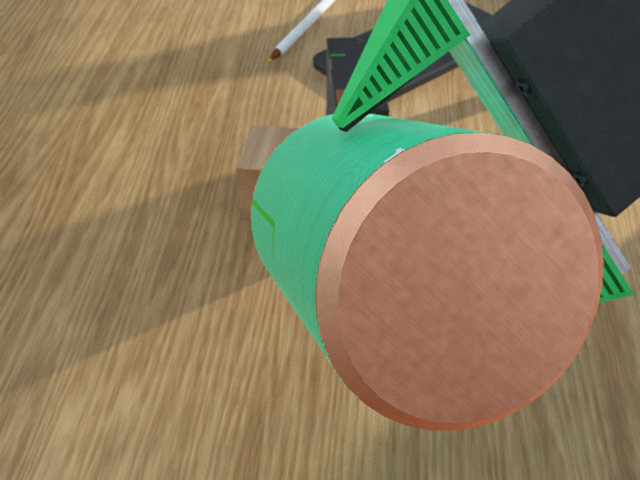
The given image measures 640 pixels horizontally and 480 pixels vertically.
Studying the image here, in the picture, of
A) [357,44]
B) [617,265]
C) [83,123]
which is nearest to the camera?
[617,265]

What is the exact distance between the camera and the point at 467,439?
33.4cm

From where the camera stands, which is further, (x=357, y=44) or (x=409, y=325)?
(x=357, y=44)

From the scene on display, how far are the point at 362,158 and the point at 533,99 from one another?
0.211 ft

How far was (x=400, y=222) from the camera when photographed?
167 mm

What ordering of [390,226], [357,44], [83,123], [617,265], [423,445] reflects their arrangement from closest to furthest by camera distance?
[390,226] < [617,265] < [423,445] < [357,44] < [83,123]

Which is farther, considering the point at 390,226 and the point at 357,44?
the point at 357,44

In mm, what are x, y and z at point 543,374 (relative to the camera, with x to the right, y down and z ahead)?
(55, 33, 185)

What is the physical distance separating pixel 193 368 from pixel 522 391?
0.210m

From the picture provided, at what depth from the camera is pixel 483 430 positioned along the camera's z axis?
0.337m

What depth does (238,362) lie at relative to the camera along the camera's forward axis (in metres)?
0.364

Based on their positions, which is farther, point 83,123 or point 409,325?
point 83,123

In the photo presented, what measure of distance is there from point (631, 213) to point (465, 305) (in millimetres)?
306

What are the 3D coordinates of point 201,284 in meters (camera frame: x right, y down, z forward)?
(-0.064, 0.024, 0.400)

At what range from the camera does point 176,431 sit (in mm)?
337

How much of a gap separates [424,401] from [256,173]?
0.249 meters

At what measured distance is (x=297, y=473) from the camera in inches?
12.68

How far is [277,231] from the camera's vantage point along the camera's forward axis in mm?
218

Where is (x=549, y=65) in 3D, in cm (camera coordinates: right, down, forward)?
(6.4, -4.9, 20.9)

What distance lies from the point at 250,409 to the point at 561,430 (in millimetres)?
141

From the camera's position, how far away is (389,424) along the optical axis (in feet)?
1.113

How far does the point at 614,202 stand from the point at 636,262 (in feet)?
0.683

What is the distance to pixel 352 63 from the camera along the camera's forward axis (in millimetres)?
406
